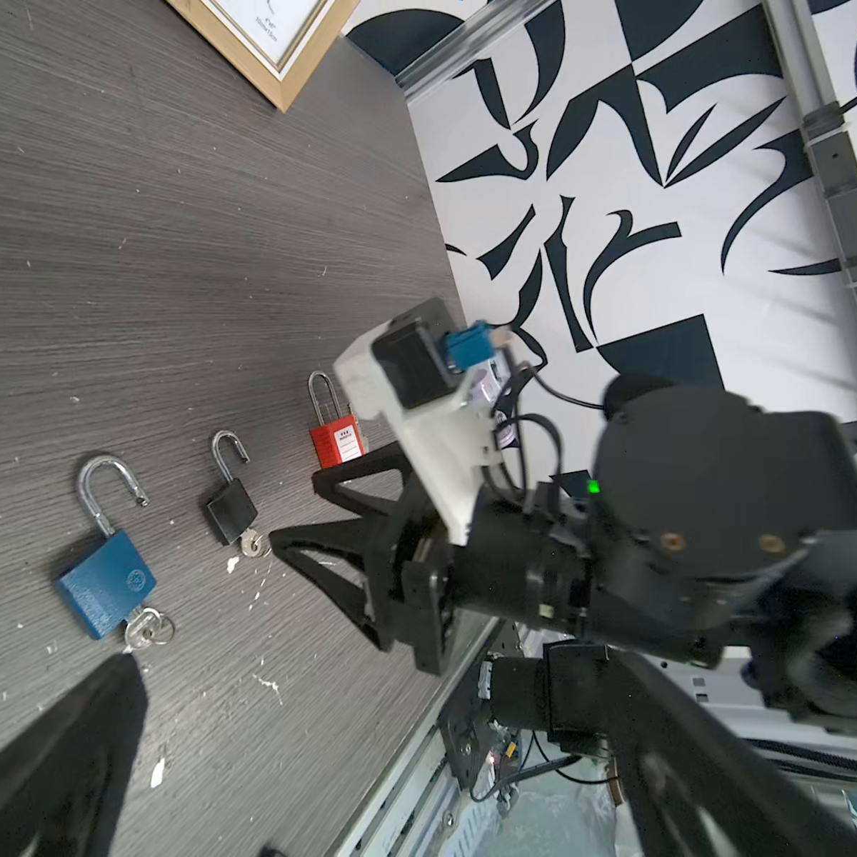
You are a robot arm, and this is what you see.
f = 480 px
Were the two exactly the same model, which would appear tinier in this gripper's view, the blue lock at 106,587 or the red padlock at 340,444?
the red padlock
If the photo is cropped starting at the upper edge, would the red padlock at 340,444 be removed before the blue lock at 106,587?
yes
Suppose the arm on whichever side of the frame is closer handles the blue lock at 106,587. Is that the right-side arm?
no
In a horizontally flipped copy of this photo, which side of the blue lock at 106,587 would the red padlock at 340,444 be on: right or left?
left
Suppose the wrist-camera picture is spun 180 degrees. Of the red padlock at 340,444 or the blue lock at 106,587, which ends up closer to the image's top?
the blue lock
